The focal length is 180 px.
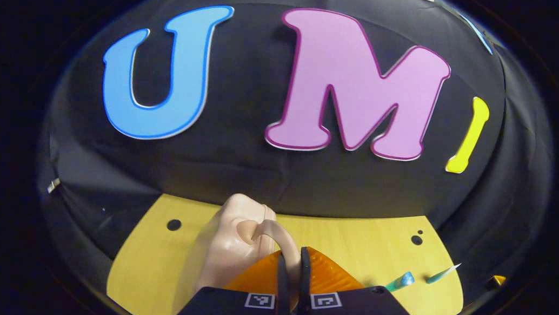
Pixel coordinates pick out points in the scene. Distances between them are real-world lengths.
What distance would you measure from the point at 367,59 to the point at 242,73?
213 mm

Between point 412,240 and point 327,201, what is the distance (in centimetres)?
37.9

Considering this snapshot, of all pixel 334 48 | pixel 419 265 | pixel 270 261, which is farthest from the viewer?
pixel 419 265

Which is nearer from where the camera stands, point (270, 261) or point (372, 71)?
point (270, 261)

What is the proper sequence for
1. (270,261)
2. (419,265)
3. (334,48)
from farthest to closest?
(419,265)
(334,48)
(270,261)

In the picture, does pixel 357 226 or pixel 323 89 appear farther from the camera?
pixel 357 226

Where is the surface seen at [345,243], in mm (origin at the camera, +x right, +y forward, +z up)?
(192, 423, -287)

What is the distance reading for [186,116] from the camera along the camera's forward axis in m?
0.294

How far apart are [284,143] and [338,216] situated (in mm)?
347

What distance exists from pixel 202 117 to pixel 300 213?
40.3cm

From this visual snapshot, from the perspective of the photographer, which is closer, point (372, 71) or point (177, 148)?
point (372, 71)

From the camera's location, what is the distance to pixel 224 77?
0.259 meters

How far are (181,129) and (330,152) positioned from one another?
1.033 feet

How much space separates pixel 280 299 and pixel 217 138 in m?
0.331

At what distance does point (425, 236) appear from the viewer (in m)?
0.406

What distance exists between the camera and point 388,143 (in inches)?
12.23

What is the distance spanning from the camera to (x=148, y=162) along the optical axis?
0.391 metres

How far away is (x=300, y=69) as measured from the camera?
0.810 feet

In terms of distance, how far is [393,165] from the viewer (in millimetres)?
344

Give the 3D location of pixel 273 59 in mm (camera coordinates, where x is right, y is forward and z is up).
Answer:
(-13, 240, 182)

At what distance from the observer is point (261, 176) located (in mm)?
405

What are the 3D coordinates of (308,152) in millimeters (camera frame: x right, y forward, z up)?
(60, 350, 11)

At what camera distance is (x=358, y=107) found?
278 millimetres
